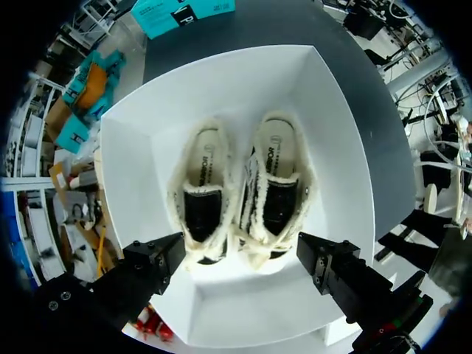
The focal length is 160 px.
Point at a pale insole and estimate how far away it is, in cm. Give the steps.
Location: (205, 162)
Edges: (189, 157), (223, 157)
Size in the image = 223 - 189 = 34 px
Real size ≈ 5.3 cm
Distance from the camera = focal length × real size / size in the image = 160 × 5.3 / 34 = 24.9 cm
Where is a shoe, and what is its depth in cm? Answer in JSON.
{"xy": [202, 197], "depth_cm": 18.7}
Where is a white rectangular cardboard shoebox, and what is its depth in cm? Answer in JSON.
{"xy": [223, 306], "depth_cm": 23.4}
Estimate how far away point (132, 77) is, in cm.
27.5
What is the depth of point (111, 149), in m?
0.15
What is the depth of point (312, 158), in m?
0.26
